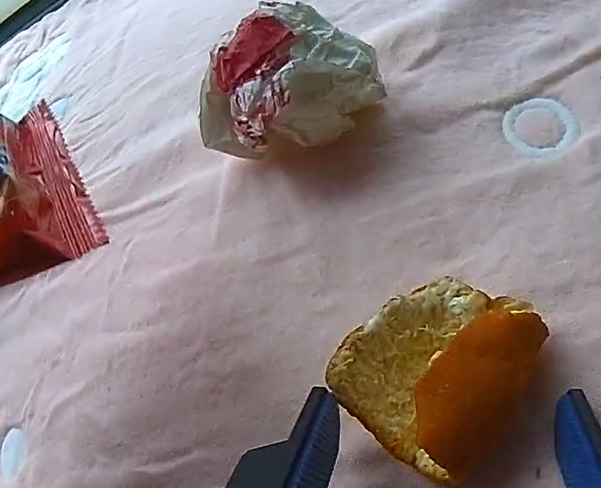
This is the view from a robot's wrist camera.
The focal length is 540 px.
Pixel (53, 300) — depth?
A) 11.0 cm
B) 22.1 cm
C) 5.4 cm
B
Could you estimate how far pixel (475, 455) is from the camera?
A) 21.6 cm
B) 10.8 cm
B
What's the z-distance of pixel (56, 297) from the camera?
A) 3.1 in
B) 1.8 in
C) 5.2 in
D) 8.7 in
D
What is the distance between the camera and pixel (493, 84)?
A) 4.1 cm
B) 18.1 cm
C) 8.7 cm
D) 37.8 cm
B
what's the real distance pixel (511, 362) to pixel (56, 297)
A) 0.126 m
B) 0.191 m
B
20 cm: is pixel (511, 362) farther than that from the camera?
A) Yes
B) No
B
